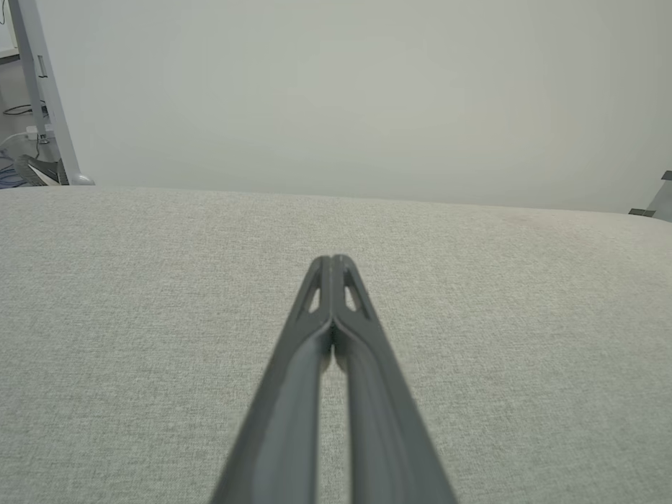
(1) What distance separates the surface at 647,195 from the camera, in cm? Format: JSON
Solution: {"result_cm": 74.3}
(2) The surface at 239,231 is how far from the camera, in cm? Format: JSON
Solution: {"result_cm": 35.3}
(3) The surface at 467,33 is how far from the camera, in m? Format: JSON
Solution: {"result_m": 0.544}
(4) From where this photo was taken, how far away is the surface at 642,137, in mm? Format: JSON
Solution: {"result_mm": 664}
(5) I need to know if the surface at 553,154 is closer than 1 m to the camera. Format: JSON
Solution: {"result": true}
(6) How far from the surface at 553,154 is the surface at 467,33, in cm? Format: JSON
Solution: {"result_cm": 29.3}
